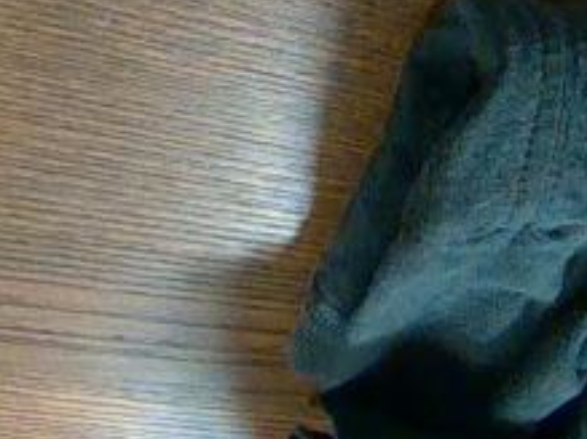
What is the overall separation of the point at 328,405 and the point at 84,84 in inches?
3.87

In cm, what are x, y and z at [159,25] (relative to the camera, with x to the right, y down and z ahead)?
(-2.4, -3.5, 15.4)

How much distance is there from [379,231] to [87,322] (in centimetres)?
7.0

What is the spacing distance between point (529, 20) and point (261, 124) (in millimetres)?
54

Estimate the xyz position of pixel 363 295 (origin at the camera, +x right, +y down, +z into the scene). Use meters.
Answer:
(0.014, 0.015, 0.186)

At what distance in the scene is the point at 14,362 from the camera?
7.92 inches

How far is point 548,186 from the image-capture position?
0.159 meters

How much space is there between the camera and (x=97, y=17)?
151 millimetres

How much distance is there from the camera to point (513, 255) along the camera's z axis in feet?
0.579

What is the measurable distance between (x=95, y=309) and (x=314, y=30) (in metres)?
0.081

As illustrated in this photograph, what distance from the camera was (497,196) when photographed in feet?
0.517

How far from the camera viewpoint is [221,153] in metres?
0.176

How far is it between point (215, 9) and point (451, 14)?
42mm

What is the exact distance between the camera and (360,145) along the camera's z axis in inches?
7.15

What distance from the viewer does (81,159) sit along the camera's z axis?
0.556 ft

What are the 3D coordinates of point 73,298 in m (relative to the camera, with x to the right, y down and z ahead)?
(-0.049, 0.017, 0.192)

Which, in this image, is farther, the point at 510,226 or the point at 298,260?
the point at 298,260

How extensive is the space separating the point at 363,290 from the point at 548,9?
0.221 ft

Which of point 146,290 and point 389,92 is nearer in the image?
point 389,92

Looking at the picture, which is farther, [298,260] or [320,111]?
[298,260]

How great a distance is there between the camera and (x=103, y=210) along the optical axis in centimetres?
17.8
